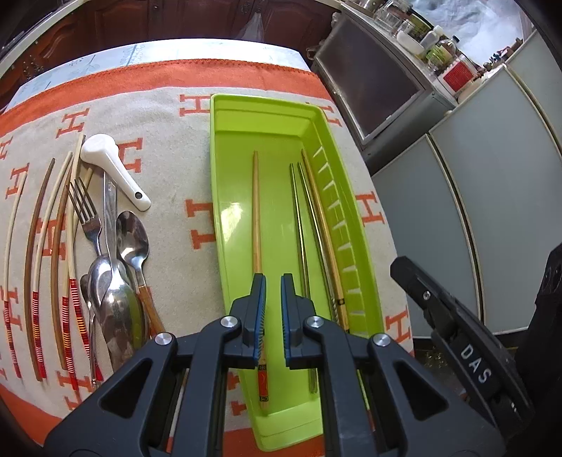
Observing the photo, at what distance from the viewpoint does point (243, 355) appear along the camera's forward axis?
0.07 metres

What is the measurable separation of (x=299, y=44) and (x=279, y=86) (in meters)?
0.82

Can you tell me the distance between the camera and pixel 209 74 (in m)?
0.25

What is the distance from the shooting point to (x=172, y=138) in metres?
0.20

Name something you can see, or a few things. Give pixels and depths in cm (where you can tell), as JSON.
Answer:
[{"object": "tray", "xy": [224, 210]}, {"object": "tablecloth", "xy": [168, 148], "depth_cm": 19.0}, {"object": "glazed white ceramic spoon", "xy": [112, 165], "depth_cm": 15.0}, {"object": "matt wooden chopstick", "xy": [256, 218], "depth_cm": 18.9}]

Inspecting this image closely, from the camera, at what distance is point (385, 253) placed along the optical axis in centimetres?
23.0

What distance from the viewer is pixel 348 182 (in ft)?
0.60

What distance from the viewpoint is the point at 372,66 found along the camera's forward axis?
1.782ft

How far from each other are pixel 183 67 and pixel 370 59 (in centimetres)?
64.9

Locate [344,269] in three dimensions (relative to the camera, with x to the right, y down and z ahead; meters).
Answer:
(0.064, 0.044, 0.187)

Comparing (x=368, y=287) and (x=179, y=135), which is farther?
(x=179, y=135)

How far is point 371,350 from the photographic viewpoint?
2.38 inches

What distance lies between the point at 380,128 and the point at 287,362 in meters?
0.68

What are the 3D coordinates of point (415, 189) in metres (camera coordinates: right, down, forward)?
(0.392, -0.088, 0.507)

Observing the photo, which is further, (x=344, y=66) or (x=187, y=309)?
(x=344, y=66)

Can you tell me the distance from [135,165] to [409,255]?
2.147 ft

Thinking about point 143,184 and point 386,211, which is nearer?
point 143,184

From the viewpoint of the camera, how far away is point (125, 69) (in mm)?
206
